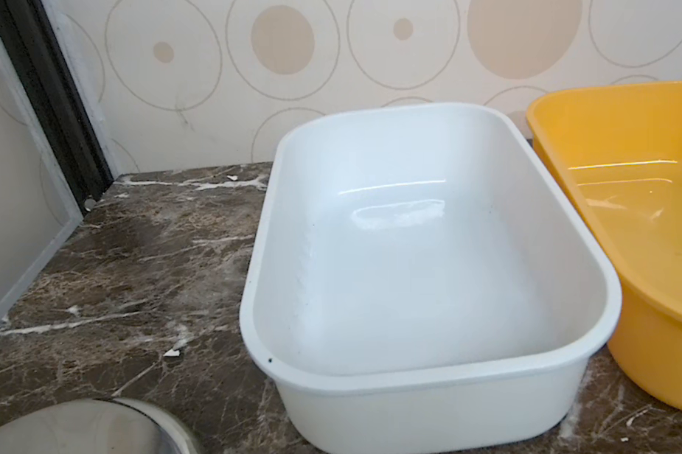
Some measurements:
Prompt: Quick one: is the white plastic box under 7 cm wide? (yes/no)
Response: no

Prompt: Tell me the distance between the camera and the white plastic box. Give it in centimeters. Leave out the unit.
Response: 30.1

